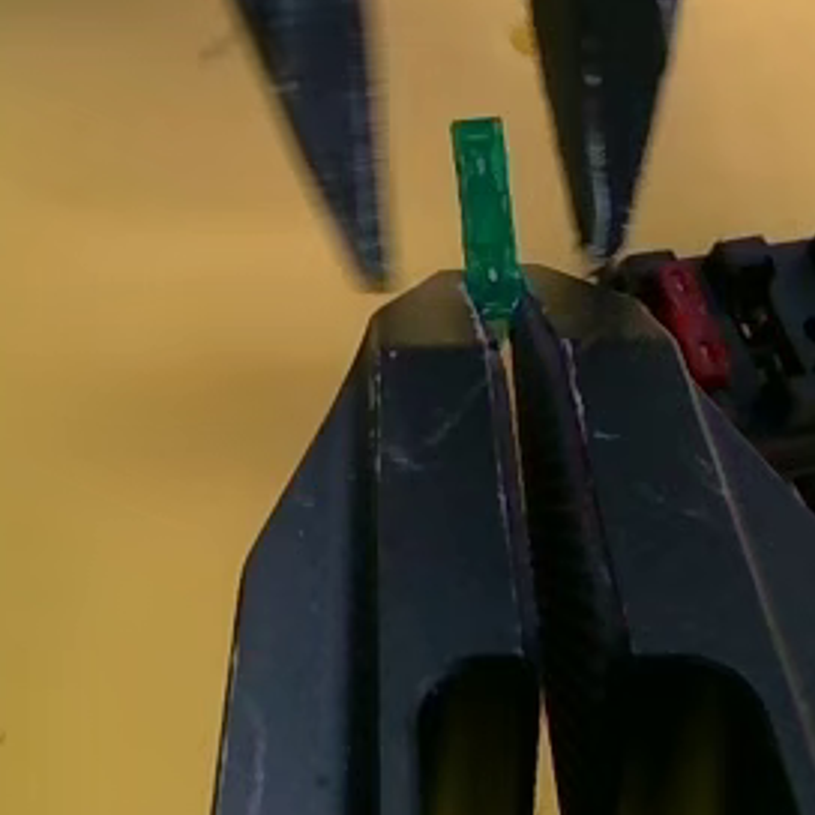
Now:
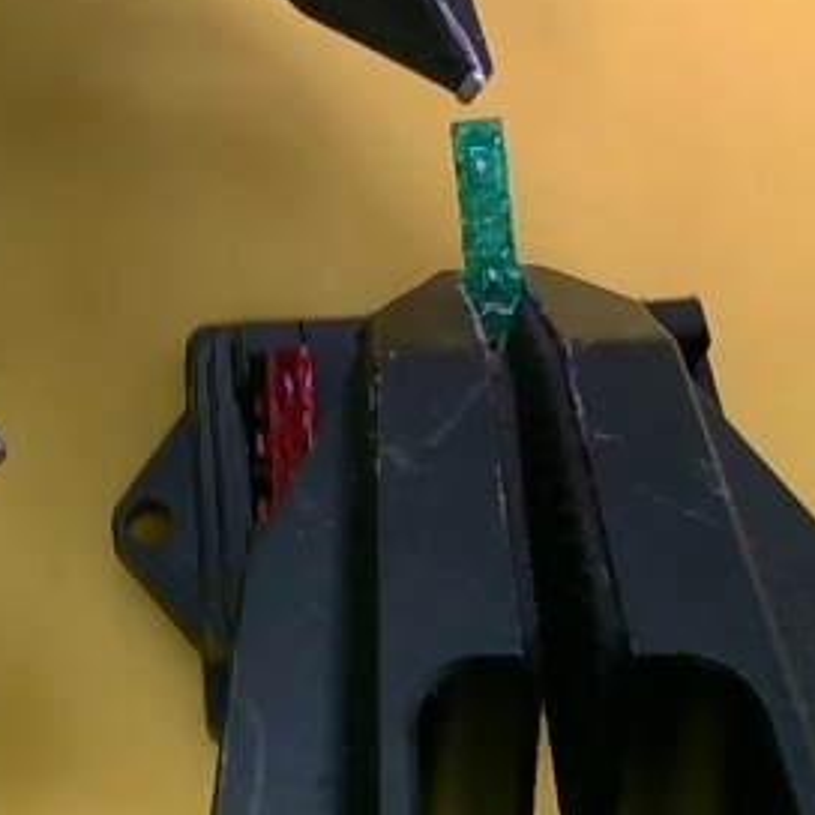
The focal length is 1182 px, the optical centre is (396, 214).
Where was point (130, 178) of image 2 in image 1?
hidden
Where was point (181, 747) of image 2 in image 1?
hidden
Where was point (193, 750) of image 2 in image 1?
hidden
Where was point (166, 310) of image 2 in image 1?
hidden
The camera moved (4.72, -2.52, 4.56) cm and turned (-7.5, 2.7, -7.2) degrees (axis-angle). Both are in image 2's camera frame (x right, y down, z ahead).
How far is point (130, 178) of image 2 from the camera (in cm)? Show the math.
In image 1: hidden, so can't triangulate
Estimated depth ≈ 17.2 cm
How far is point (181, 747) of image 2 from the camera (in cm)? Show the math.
In image 1: hidden, so can't triangulate
Estimated depth ≈ 13.6 cm
